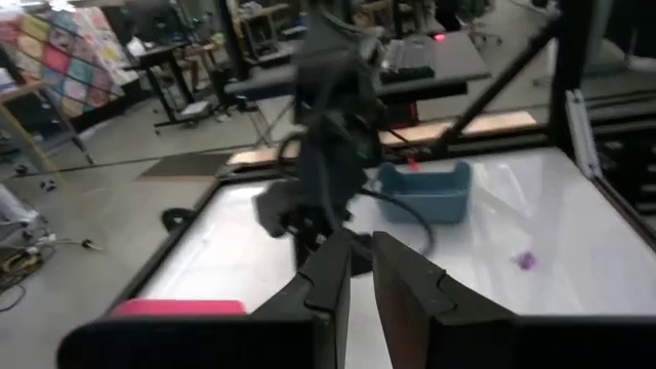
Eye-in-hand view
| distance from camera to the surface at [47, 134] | 12.4 feet |
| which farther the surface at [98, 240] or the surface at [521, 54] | the surface at [98, 240] |
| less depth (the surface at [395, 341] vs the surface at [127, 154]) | the surface at [395, 341] |
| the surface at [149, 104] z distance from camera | 18.4 feet |
